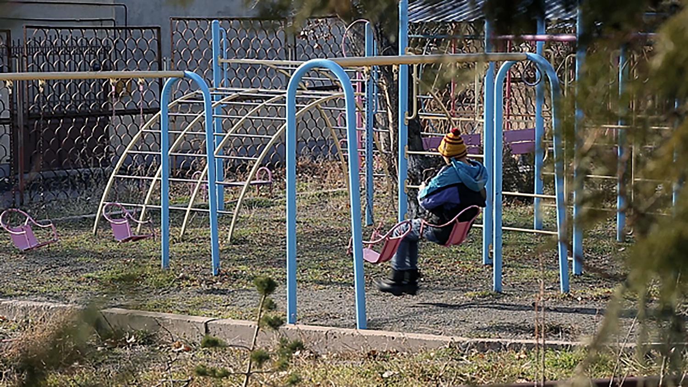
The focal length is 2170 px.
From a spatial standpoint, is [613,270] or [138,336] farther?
[613,270]

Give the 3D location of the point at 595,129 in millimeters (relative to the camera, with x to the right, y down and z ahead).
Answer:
(366, -92, 3158)

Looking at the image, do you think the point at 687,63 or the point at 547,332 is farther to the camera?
the point at 547,332

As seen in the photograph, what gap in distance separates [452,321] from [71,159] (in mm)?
17323

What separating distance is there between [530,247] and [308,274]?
7.84 feet

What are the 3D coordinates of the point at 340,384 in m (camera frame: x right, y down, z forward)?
(-0.02, 0.84, 9.54)

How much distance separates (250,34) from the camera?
33.9 metres

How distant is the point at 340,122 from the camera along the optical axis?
3509 cm

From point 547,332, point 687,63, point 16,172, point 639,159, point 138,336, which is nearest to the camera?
point 687,63

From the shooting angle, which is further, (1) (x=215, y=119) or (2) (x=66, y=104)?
(2) (x=66, y=104)

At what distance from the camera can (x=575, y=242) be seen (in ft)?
46.8

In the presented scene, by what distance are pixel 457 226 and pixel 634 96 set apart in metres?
10.8

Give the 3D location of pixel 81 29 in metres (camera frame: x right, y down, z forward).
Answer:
(-2.80, -1.76, 23.22)

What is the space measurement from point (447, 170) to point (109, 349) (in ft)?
30.7

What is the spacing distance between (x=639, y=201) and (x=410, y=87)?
17.8 metres

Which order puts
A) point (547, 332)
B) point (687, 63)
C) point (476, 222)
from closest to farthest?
point (687, 63), point (547, 332), point (476, 222)

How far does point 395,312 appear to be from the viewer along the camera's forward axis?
13.2 m

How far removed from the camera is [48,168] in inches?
1107

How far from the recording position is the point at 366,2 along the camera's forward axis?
396cm

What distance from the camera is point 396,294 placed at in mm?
14211

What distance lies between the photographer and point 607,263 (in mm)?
16516

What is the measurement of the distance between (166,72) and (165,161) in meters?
0.68

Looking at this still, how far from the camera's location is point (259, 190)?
82.5 feet
